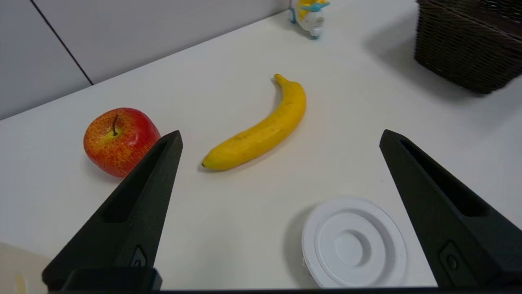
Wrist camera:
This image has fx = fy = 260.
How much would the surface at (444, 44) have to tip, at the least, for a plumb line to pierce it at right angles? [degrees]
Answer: 76
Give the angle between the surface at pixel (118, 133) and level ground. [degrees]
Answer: 8
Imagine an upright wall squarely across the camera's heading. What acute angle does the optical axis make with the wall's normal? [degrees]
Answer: 56
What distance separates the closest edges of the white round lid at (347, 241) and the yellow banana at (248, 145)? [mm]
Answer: 94
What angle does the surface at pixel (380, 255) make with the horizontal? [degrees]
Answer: 4
